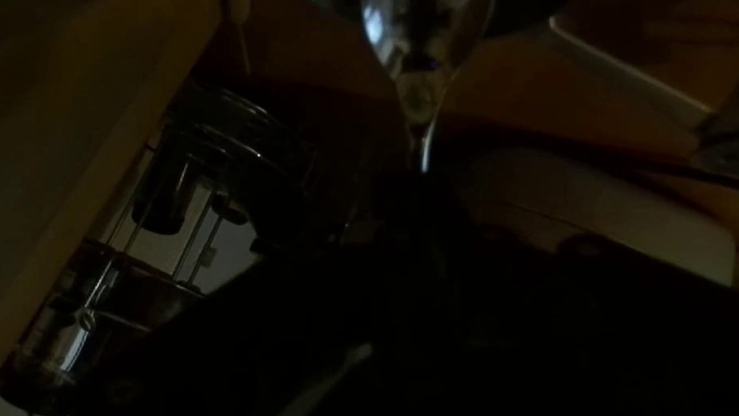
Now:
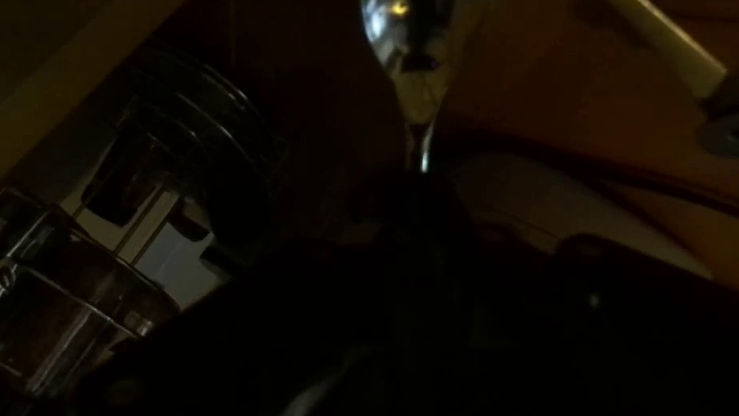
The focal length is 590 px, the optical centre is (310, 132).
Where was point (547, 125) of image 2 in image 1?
[556, 122]
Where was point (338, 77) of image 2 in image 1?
[353, 91]
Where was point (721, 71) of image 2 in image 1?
[704, 110]
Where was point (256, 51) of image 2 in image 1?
[270, 72]
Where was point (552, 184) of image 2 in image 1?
[568, 174]
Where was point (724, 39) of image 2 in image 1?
[711, 57]
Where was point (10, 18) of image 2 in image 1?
[57, 143]
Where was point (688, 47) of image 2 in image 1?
[672, 95]
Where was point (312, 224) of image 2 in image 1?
[348, 201]
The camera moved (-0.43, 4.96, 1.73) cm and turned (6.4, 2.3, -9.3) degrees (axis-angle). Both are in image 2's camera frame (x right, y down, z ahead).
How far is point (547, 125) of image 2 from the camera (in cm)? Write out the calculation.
In image 1: (556, 122)
Lens distortion: small
Corrected for the turn = (556, 122) rotated by (-6.4, -2.3, 9.3) degrees = (524, 225)
Shift in y = 225 - 125 = 100 px
Pixels from centre = 225 - 132 = 93 px
Depth = (focal length * move down - pixels from centre * move ahead) / shift = (590 * 4.96 - 93 * 1.73) / 100 = (2926.4 - 160.89) / 100 = 2765.51 / 100 = 27.7 cm
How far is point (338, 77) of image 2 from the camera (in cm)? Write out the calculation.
In image 1: (353, 91)
Lens distortion: small
Corrected for the turn = (353, 91) rotated by (-6.4, -2.3, 9.3) degrees = (330, 162)
Shift in y = 162 - 77 = 85 px
Pixels from centre = 162 - 132 = 30 px
Depth = (focal length * move down - pixels from centre * move ahead) / shift = (590 * 4.96 - 30 * 1.73) / 85 = (2926.4 - 51.9) / 85 = 2874.5 / 85 = 33.8 cm
